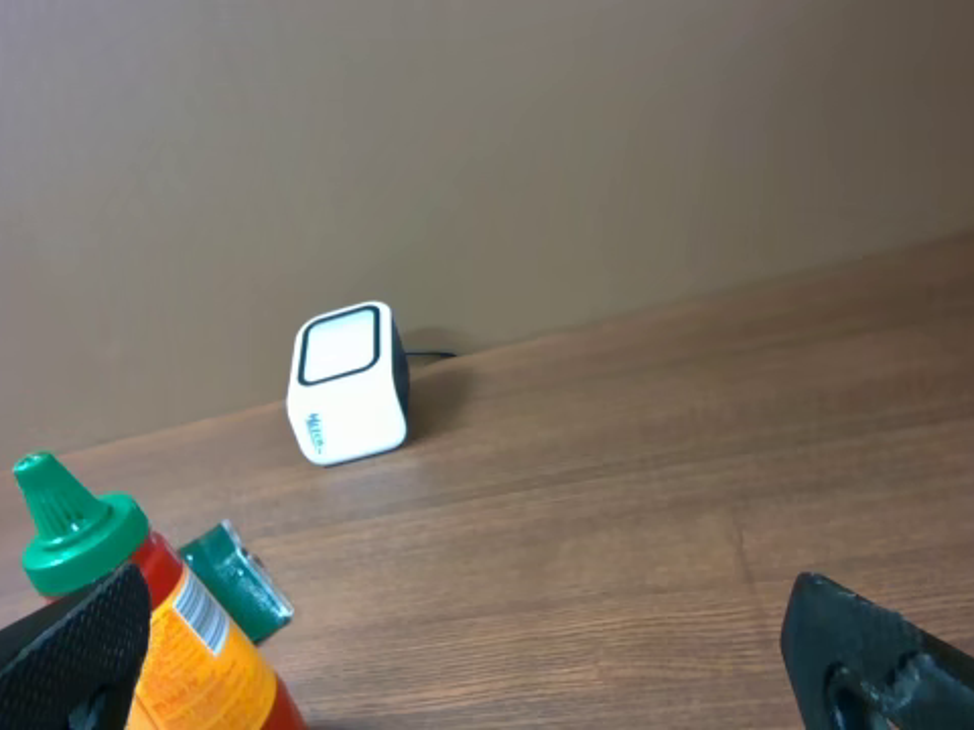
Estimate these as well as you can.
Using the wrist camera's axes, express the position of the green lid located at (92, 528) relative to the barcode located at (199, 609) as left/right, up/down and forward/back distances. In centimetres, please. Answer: 2.3 centimetres left / 3.9 centimetres up / 3.2 centimetres back
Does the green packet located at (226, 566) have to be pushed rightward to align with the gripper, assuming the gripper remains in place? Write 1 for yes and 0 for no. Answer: 1
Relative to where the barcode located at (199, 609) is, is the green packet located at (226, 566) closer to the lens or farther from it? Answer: farther
